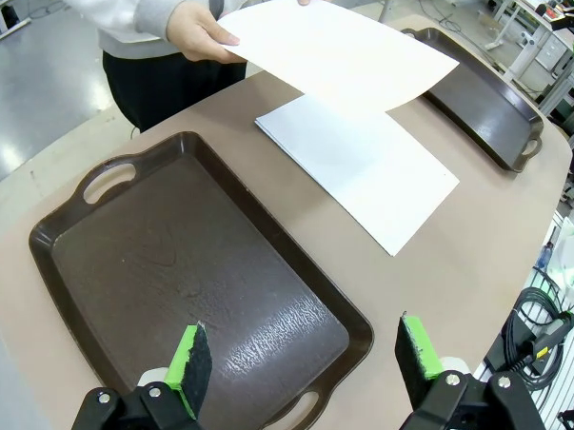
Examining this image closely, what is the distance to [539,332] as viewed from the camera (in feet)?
1.916

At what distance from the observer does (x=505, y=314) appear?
45.1cm

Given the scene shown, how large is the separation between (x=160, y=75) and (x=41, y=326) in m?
0.504

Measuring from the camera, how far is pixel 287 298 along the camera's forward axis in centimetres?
41.1

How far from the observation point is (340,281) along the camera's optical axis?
43.7 cm

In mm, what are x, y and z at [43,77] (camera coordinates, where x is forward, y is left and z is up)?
(1654, 1534, 874)

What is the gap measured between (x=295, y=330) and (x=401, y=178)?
0.969 feet

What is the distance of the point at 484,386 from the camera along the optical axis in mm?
83

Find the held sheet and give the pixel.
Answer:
[340,50]

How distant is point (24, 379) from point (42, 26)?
2.795 m

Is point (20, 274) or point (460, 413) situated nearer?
point (460, 413)

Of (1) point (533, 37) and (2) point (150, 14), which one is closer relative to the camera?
(2) point (150, 14)

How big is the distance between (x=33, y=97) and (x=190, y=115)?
1.809 meters

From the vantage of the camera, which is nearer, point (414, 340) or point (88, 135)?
point (414, 340)

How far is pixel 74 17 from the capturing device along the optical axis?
1.964 meters

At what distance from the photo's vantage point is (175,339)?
1.203ft

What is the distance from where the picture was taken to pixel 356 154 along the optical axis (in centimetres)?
53.5

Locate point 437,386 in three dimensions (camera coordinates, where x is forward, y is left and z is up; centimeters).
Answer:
(8.2, -4.2, -4.8)
